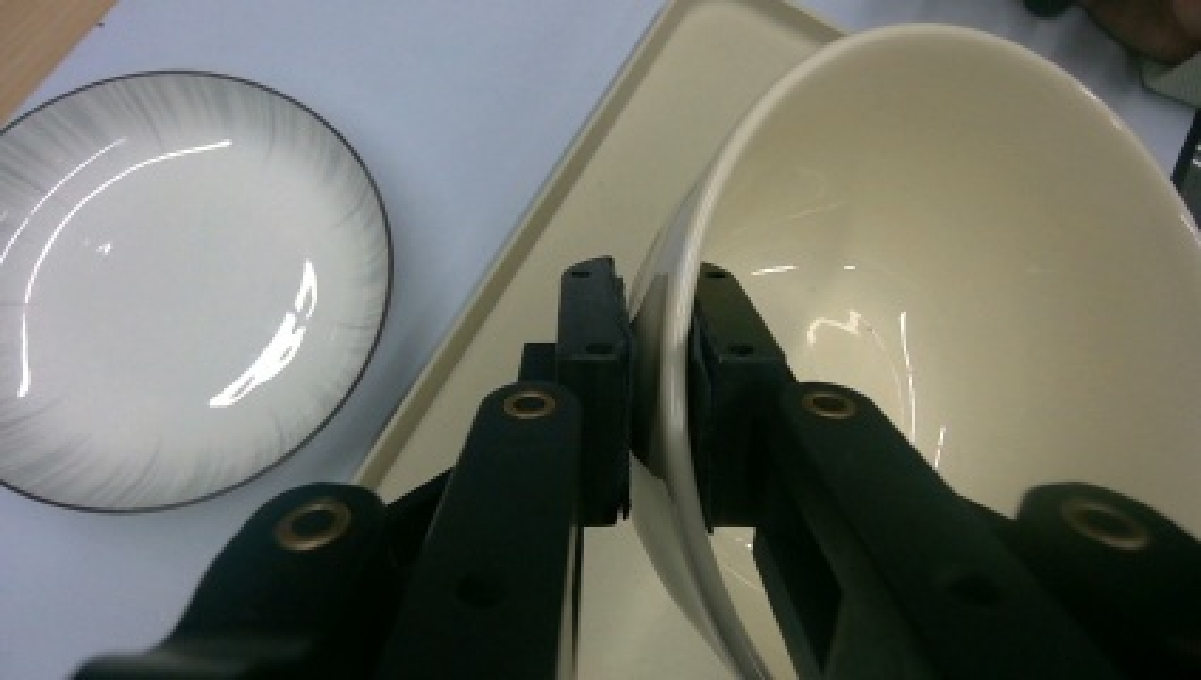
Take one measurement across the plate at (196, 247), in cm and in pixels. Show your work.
Physical size ≈ 17.6 cm
Edge pixels: (195, 75), (195, 500)
Apparent size = 500 - 75 = 425 px
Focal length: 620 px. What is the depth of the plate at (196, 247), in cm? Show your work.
Distance from the camera = focal length × physical size / apparent size = 620 × 17.6 / 425 = 25.7 cm
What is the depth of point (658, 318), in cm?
9.3
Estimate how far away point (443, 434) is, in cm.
26.2
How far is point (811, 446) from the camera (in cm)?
6.6
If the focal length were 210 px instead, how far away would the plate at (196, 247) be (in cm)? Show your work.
Distance from the camera = focal length × physical size / apparent size = 210 × 17.6 / 425 = 8.7 cm
